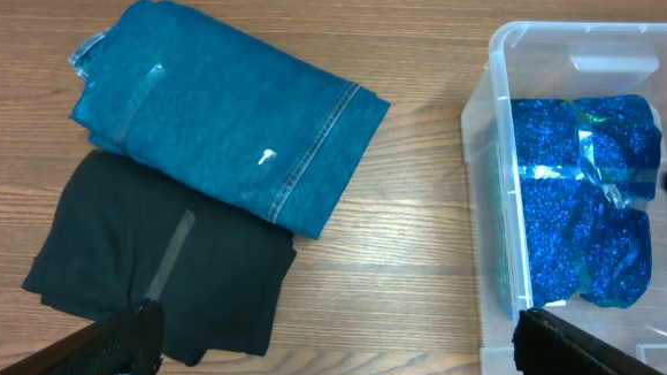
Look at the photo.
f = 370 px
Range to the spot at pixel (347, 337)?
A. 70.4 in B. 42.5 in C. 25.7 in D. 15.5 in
D
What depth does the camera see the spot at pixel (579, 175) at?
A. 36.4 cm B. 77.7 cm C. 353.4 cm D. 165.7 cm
A
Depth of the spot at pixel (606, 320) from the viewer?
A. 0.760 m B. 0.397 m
B
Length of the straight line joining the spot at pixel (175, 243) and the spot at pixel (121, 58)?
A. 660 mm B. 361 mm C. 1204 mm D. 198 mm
D
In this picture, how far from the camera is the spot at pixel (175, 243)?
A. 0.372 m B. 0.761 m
A
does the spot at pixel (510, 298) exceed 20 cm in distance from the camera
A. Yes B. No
A
